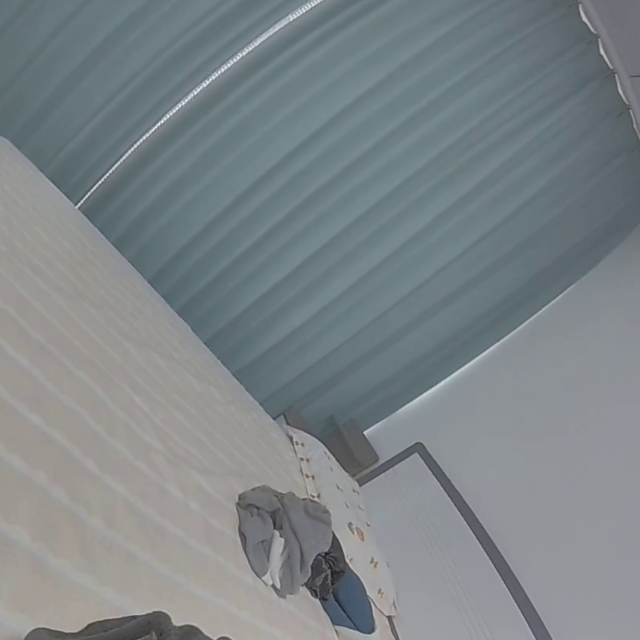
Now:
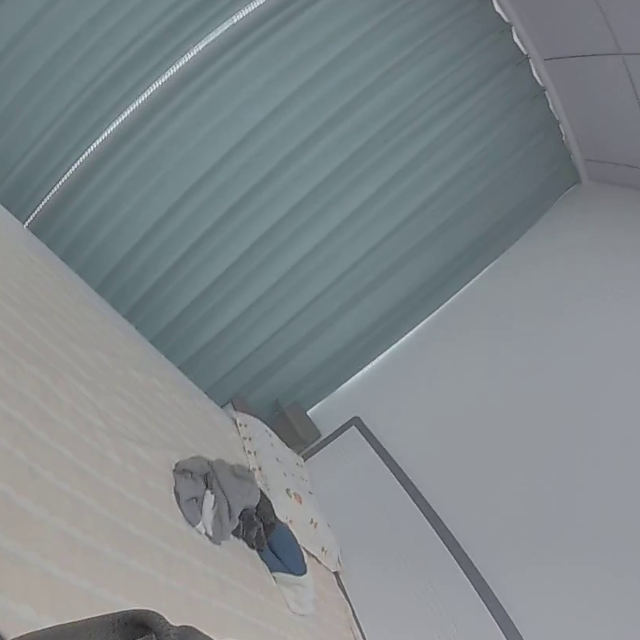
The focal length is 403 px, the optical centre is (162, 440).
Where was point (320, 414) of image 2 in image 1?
[379, 436]
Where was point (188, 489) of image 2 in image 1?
[255, 530]
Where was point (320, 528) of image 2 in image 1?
[379, 568]
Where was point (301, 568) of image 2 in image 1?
[369, 625]
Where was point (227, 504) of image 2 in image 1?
[299, 550]
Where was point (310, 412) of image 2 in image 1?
[368, 432]
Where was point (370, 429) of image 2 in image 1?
[433, 457]
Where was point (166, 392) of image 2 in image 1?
[224, 404]
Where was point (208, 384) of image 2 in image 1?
[261, 395]
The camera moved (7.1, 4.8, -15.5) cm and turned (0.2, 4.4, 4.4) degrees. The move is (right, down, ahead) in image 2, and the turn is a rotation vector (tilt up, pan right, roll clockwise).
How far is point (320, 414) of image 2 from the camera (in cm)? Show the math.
Match in image 1: (379, 436)
Lens distortion: too large to triangulate
Depth by eye ~ 207.4 cm
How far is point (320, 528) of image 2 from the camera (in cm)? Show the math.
Match in image 1: (379, 568)
Lens distortion: too large to triangulate
Depth by eye ~ 136.3 cm
